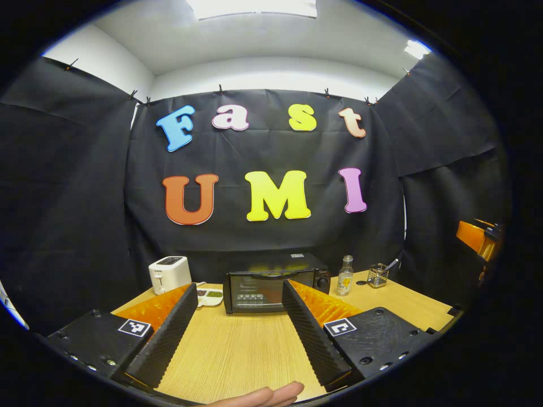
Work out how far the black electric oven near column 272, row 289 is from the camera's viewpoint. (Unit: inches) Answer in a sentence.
It's about 20.4 inches away.
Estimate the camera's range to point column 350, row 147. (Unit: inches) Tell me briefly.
Estimated at 40.8 inches.
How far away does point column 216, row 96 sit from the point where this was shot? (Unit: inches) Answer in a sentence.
It's about 39.1 inches away.
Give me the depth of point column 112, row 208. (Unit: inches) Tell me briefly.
26.0 inches or so.
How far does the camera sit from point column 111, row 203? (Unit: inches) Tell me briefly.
Somewhere near 25.9 inches.
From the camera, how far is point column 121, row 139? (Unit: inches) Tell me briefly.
28.4 inches from the camera.
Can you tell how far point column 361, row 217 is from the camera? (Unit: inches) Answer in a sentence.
I'd say 38.3 inches.
